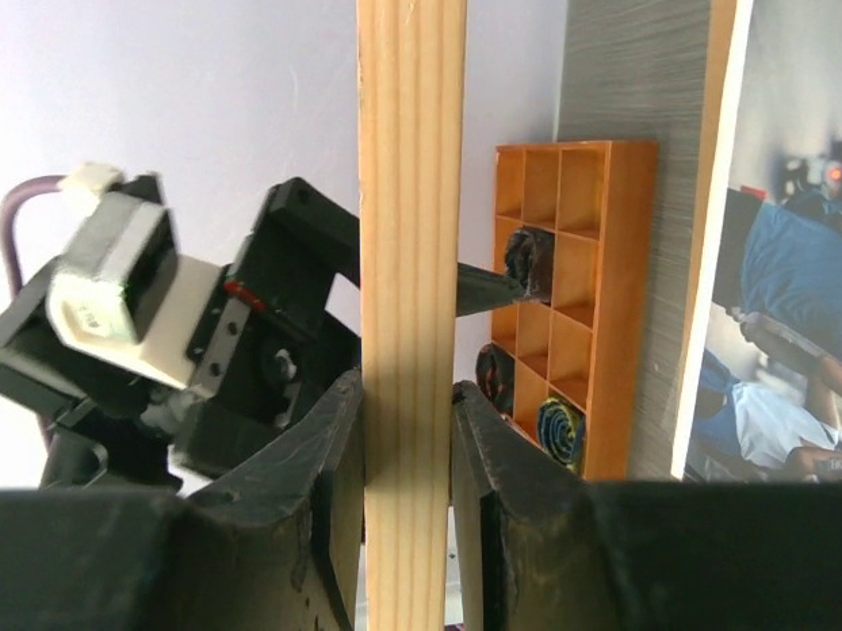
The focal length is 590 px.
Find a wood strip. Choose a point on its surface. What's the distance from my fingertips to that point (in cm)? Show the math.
Where the fingertips would meet: at (410, 384), depth ~ 14.9 cm
Wood strip: at (410, 11), depth ~ 10.6 cm
Ahead = object depth - fingertip depth = 10.6 - 14.9 = -4.3 cm
Right of the fingertips ~ 0.1 cm
Down from the fingertips ~ -7.3 cm
Total distance = sqrt(ahead**2 + right**2 + down**2) = sqrt((-4.3)**2 + 0.1**2 + (-7.3)**2) = 8.5 cm
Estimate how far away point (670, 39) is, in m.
0.490
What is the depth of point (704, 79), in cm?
45.3
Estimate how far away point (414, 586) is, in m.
0.142
